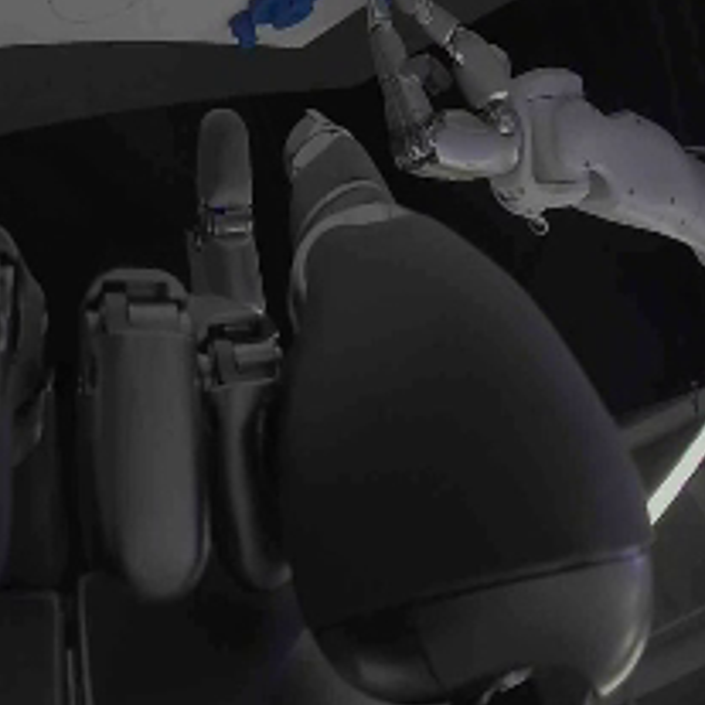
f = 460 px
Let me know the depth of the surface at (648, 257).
~1272mm.
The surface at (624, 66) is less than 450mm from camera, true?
No.
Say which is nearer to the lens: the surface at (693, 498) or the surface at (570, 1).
The surface at (570, 1).
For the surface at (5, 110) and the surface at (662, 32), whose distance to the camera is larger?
The surface at (662, 32).
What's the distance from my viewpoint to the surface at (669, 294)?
~1312mm.
